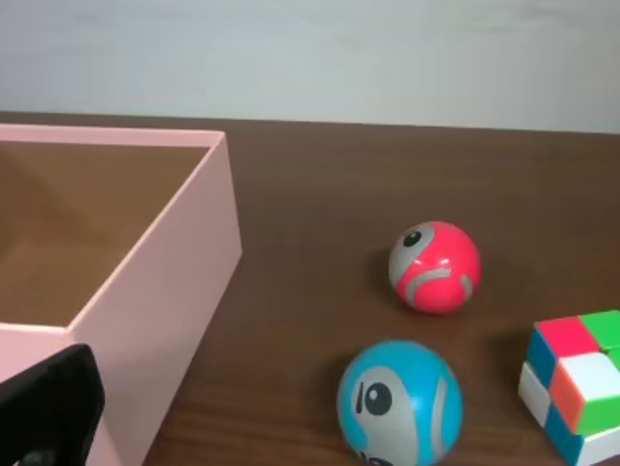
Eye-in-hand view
Operator: Which way should the wrist shift in the image, right or left, to go from hovering above the red ball at pixel x=435, y=266 to hovering above the coloured cube at pixel x=588, y=381?
Robot: right
Operator: If the red ball at pixel x=435, y=266 were pushed to the right in the image, would it end up nearer the photo's centre?
Robot: no
Operator: With a dark bar growing down from the image's top, would the red ball at pixel x=435, y=266 stay uncovered longer than the blue ball at pixel x=397, y=402?
Robot: no
Operator: Turned a quarter turn counterclockwise, would the blue ball at pixel x=397, y=402 sit above the coloured cube at pixel x=588, y=381 in the picture?
Robot: no
